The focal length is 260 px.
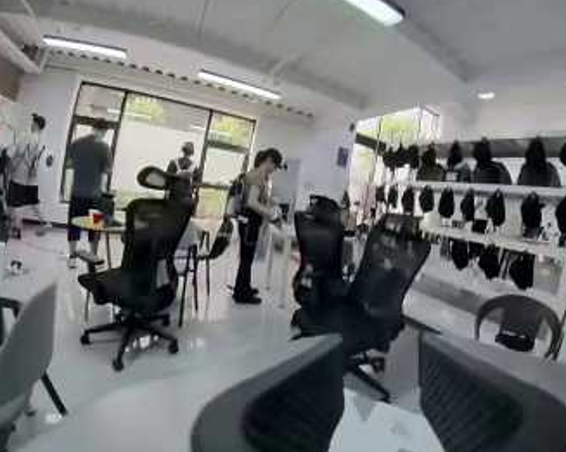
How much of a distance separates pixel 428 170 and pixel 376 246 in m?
1.14

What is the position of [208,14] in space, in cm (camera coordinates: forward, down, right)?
(242.8, -218.5, -95.1)

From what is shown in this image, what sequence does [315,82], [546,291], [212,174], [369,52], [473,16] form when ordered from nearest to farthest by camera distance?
[546,291]
[473,16]
[369,52]
[315,82]
[212,174]

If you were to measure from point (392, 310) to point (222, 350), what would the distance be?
49.04 inches

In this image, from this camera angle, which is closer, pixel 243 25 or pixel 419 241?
pixel 419 241

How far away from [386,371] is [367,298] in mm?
596

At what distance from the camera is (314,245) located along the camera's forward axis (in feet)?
5.95

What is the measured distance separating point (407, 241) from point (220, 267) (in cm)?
275.2

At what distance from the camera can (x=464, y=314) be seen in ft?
6.84

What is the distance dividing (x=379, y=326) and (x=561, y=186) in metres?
1.73

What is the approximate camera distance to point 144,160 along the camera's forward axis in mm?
4280

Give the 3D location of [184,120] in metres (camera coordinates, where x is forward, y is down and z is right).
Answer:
(4.295, -1.688, -1.696)

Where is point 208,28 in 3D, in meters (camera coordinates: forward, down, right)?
(2.706, -2.222, -1.012)

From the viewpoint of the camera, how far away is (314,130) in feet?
15.97

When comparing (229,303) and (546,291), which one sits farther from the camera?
(229,303)

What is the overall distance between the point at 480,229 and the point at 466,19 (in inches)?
72.54

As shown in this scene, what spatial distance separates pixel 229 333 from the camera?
2.07 meters

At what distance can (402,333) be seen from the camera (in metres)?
2.17

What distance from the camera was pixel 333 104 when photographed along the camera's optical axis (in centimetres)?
394.0

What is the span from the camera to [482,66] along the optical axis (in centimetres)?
189.3

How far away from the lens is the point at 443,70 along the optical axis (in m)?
2.03

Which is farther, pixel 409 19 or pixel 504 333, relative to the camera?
pixel 409 19

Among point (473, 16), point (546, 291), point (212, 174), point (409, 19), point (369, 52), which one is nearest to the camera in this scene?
point (546, 291)
